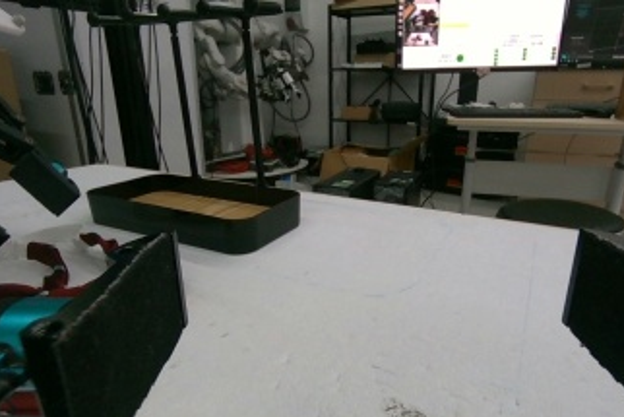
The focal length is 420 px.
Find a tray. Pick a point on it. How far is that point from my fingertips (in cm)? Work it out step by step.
Where the fingertips would meet: at (362, 257), depth: about 11.2 cm
Tray: at (258, 218), depth: about 33.6 cm
Ahead = object depth - fingertip depth = 33.6 - 11.2 = 22.4 cm
Right of the fingertips: about -6.4 cm
Down from the fingertips: about -1.8 cm
Total distance = sqrt(ahead^2 + right^2 + down^2) = sqrt(22.4^2 + (-6.4)^2 + (-1.8)^2) = 23.4 cm
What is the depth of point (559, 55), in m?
1.53
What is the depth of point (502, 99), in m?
2.53
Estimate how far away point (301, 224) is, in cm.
40.6
